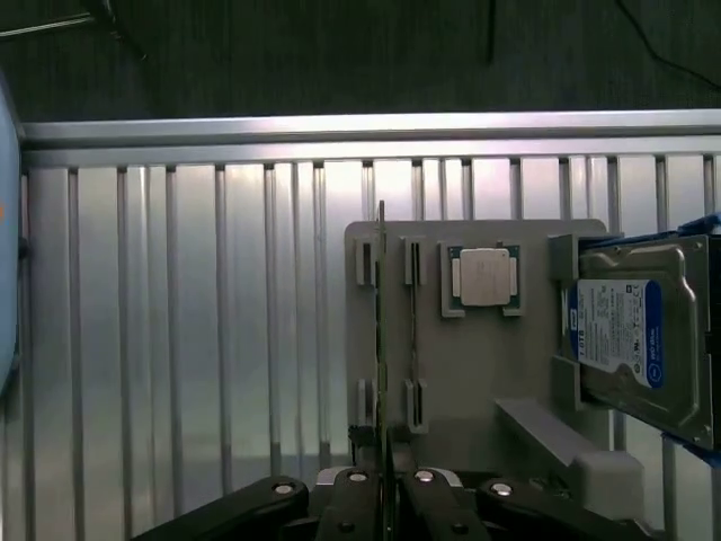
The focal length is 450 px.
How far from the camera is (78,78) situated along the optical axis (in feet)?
3.90

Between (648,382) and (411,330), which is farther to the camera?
(411,330)

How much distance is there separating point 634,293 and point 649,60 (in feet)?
4.35

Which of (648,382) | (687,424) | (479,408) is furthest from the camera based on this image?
(479,408)

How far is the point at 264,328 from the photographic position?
1.162 ft

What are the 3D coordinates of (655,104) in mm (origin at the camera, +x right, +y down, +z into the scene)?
(825, -479, 1224)

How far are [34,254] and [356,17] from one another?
1130 millimetres

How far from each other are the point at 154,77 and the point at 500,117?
45.12 inches

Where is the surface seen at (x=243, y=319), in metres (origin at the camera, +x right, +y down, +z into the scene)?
(-0.092, 0.035, 0.354)

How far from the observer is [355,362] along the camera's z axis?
34.8 cm

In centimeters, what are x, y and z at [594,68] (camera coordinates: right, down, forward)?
(65.3, -57.8, 122.1)

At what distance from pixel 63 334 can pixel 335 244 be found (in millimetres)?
229

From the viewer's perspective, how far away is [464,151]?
358 mm

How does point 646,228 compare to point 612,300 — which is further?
point 646,228

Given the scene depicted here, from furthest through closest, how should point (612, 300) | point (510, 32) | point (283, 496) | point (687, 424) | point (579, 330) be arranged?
1. point (510, 32)
2. point (579, 330)
3. point (612, 300)
4. point (687, 424)
5. point (283, 496)

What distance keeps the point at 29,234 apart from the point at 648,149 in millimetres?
506

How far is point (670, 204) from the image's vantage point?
0.36 m

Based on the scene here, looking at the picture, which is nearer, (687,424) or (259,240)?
(687,424)

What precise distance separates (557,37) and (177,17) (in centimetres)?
105.0

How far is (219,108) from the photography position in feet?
3.91

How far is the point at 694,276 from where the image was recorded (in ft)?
0.69

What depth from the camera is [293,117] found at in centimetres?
35.8

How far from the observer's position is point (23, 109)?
1.18 meters
